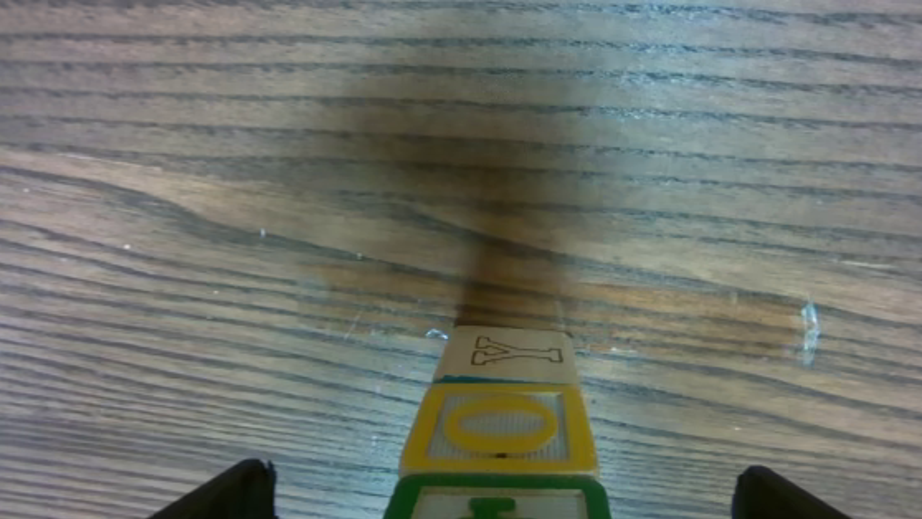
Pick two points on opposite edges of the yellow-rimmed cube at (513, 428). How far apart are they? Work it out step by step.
Actual size ≈ 3.0 cm
Opposite edges: (411, 429), (588, 428)
Apparent size = √((588 − 411)² + (429 − 428)²) = 177 px
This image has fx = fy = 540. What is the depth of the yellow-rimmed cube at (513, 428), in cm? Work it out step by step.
Depth = focal length × actual size ÷ apparent size = 540 × 3.0 ÷ 177 = 9.2 cm
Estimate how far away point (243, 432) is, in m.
0.146
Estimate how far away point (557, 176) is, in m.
0.126
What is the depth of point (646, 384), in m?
0.140
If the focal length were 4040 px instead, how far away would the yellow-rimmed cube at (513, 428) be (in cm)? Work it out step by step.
Depth = focal length × actual size ÷ apparent size = 4040 × 3.0 ÷ 177 = 68.5 cm
